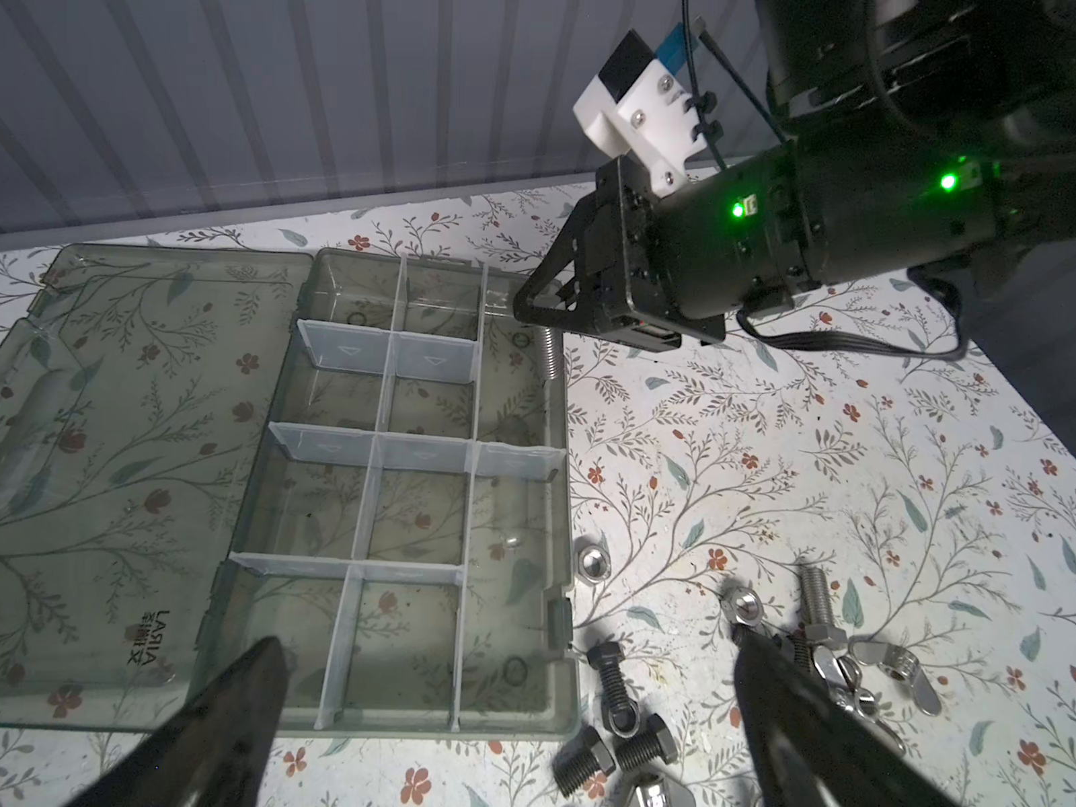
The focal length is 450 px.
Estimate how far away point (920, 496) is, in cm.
39.4
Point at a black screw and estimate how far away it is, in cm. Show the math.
Position in the image: (654, 744)
Edge pixels: (628, 770), (670, 731)
Span in pixels = √((670 - 628)² + (770 - 731)²) = 57 px
Actual span ≈ 3.2 cm
Depth = focal length × actual span / span in pixels = 450 × 3.2 / 57 = 25.3 cm
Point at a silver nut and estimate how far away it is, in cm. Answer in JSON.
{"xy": [820, 634], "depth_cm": 30.8}
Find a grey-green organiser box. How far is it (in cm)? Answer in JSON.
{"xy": [94, 550], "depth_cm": 28.2}
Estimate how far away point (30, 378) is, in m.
0.322
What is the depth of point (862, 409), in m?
0.428
